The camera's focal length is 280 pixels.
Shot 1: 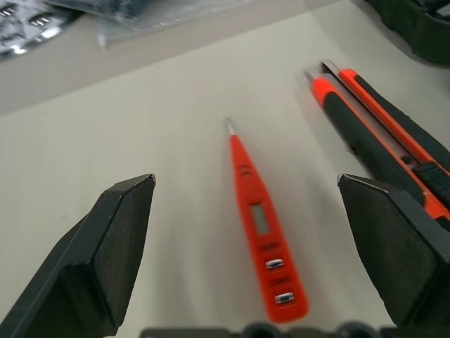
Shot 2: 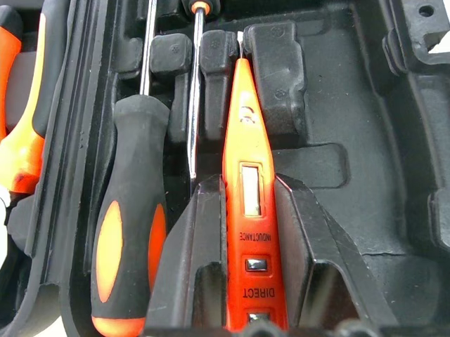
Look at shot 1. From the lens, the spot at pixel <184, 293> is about 13.5 centimetres away.
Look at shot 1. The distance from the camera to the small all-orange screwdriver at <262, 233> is 13.3 centimetres.
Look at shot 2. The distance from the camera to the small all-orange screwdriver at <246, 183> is 8.9 centimetres.
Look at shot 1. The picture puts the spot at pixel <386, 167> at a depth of 14.5 centimetres.
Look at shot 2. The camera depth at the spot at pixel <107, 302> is 9.2 centimetres.
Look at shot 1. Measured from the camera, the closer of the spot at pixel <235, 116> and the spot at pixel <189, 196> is the spot at pixel <189, 196>.
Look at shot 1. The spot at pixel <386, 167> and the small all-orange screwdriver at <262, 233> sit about 7.5 centimetres from each other.
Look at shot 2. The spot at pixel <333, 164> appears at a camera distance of 11.8 centimetres.
